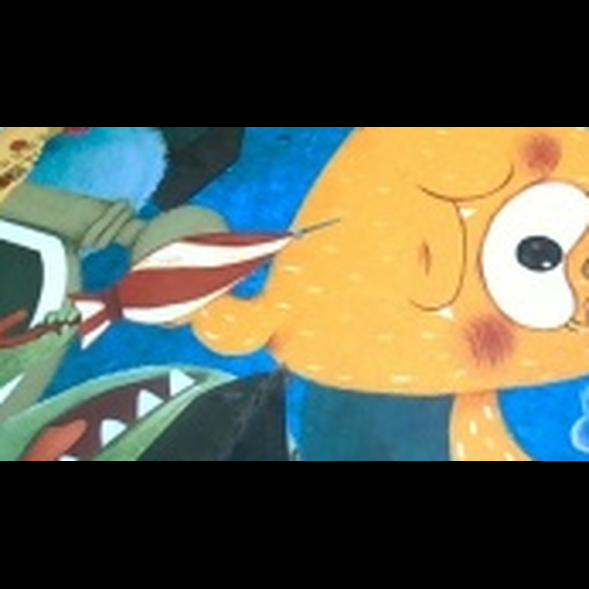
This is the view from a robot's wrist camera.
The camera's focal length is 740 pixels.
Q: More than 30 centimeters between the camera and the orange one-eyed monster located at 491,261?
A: no
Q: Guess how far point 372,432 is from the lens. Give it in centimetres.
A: around 11.2 centimeters
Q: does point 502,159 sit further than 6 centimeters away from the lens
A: yes
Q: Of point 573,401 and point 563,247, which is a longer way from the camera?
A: point 563,247
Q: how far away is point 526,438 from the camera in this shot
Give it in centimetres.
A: around 10.6 centimeters
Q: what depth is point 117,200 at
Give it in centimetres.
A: around 15.5 centimeters
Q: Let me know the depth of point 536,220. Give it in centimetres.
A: around 13.4 centimeters
